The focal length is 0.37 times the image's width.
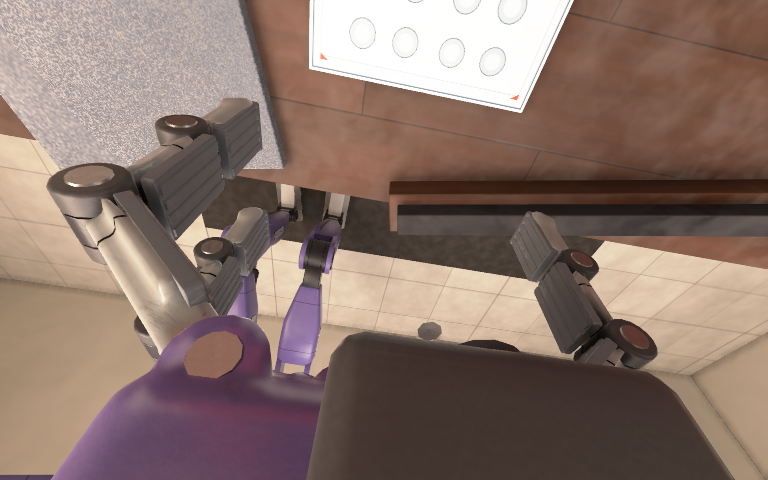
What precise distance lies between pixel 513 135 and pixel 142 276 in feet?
1.169

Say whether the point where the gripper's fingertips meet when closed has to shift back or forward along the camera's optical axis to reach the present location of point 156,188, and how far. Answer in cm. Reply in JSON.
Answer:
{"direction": "back", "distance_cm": 7.8}

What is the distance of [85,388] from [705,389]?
3.546 meters

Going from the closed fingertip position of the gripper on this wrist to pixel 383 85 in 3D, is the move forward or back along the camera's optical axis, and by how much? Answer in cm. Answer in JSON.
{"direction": "forward", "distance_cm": 15.5}

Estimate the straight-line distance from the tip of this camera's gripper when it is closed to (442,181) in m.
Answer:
0.235

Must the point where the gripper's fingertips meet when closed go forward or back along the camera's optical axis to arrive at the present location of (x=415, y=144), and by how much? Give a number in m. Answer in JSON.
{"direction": "forward", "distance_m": 0.194}

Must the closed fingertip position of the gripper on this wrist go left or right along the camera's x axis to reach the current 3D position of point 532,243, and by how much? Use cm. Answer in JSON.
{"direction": "right", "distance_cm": 6.3}

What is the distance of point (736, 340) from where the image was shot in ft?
5.944

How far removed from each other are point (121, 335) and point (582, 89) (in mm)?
2172

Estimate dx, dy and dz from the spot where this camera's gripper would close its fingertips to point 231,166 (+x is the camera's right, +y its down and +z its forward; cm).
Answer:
(-6.2, -0.9, -4.2)

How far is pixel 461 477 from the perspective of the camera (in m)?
0.019

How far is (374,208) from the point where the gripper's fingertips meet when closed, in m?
1.162

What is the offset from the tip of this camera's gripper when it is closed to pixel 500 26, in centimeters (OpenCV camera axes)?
(9.6, -17.0, 11.5)

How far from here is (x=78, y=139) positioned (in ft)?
1.133

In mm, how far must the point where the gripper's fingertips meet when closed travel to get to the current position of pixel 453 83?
209

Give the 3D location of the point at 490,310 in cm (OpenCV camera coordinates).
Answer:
(60.6, 40.1, 173.4)

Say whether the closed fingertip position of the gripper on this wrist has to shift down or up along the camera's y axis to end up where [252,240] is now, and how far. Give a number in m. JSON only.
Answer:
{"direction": "down", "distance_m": 0.018}

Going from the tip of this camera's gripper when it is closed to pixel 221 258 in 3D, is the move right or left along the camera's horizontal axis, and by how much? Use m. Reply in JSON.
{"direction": "left", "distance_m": 0.075}

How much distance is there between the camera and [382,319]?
6.031 feet

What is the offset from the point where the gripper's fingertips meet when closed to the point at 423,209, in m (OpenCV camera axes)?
(0.039, -0.017, 0.198)
